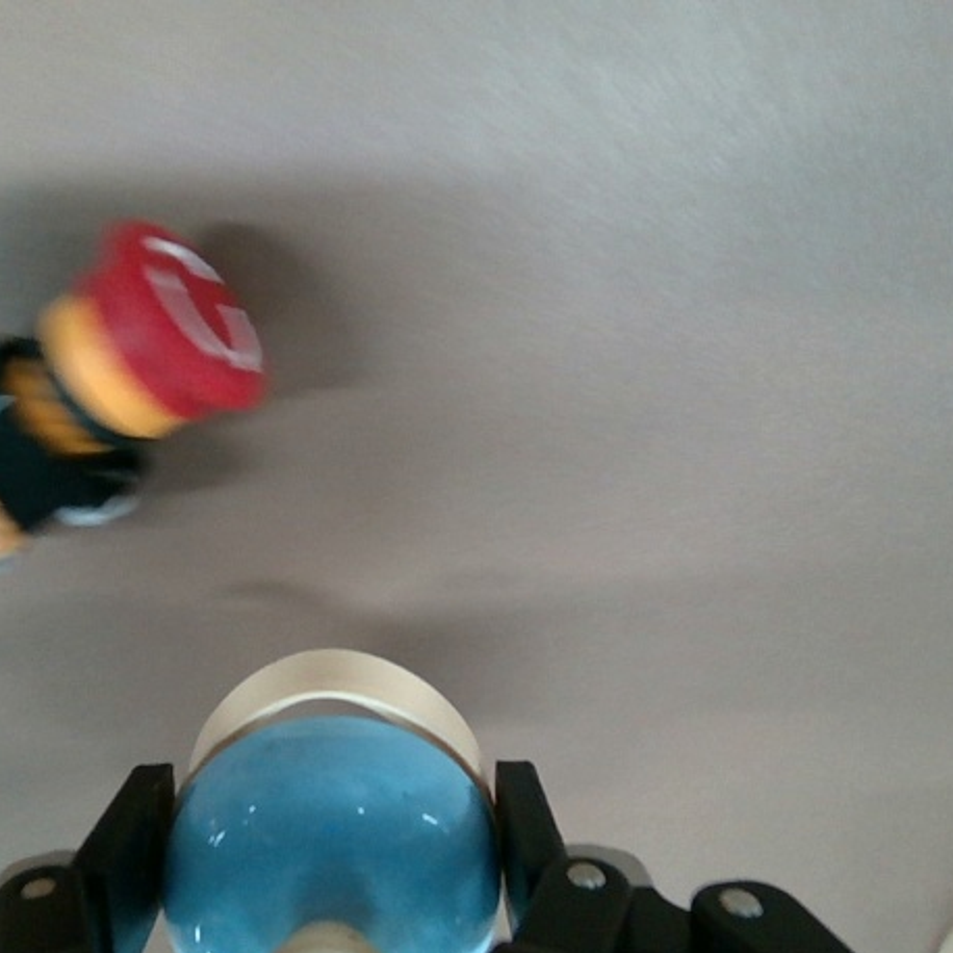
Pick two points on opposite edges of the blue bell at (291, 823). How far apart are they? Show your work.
Actual size ≈ 5.3 cm
Opposite edges: (173, 823), (494, 823)
Apparent size = 494 − 173 = 321 px
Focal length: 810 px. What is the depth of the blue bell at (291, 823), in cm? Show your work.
Distance from the camera = focal length × actual size / apparent size = 810 × 5.3 / 321 = 13.4 cm
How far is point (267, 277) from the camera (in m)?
0.16
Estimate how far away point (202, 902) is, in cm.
12.5
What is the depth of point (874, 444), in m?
0.18
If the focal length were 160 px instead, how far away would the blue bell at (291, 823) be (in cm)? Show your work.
Distance from the camera = focal length × actual size / apparent size = 160 × 5.3 / 321 = 2.6 cm
